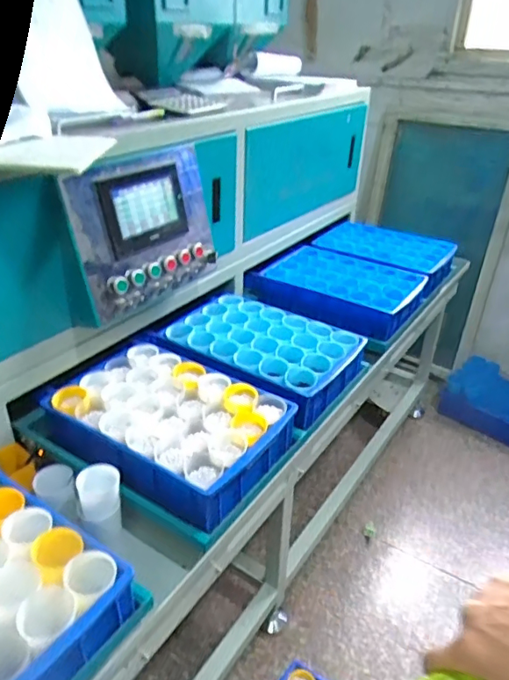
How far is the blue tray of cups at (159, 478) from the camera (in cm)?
98.4
